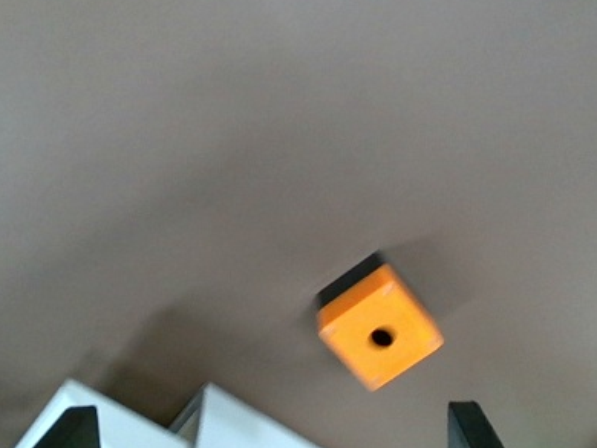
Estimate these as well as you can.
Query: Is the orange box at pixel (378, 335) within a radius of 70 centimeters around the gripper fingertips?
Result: Yes.
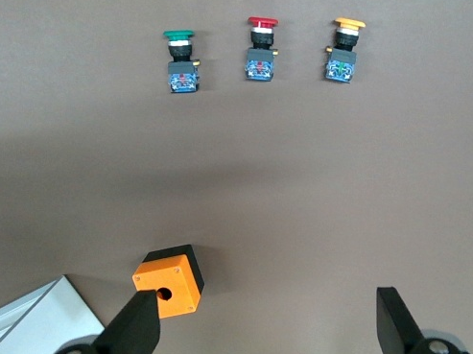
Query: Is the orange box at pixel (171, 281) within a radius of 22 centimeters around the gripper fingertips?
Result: No.
